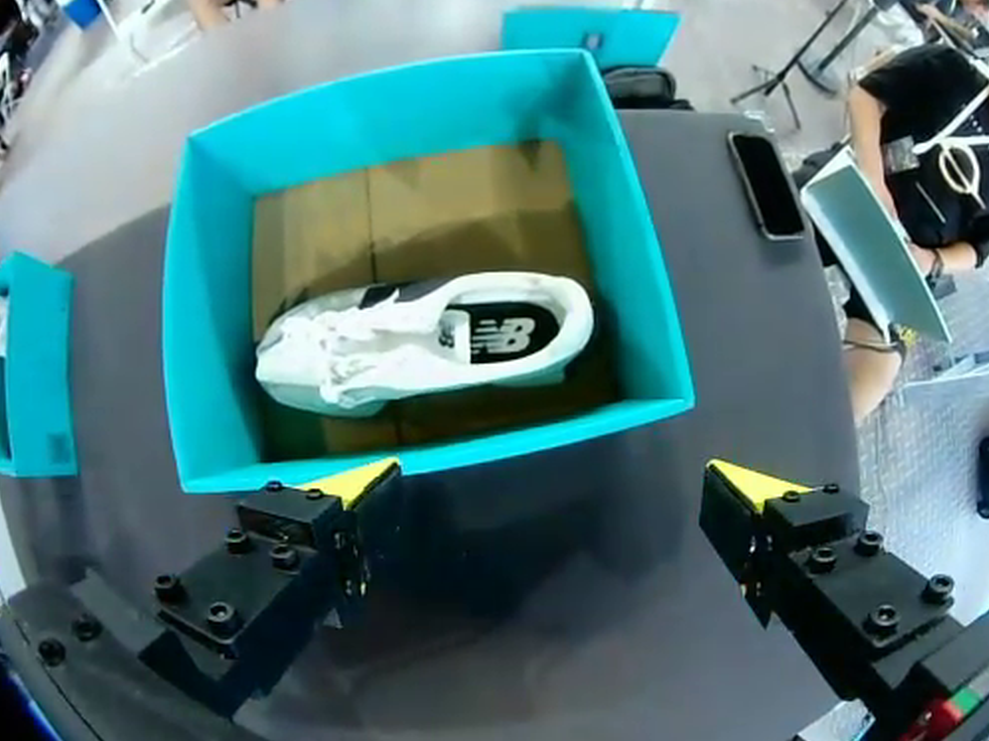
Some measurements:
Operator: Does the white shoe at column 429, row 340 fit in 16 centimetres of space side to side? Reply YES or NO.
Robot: YES
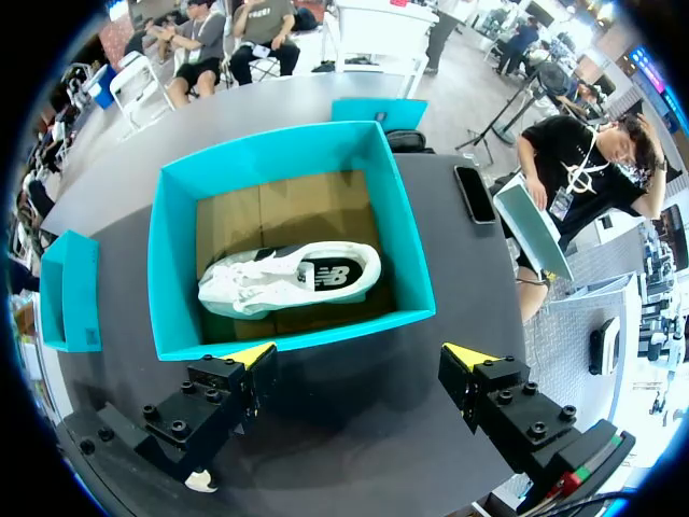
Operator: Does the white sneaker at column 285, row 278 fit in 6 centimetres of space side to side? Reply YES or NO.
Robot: NO
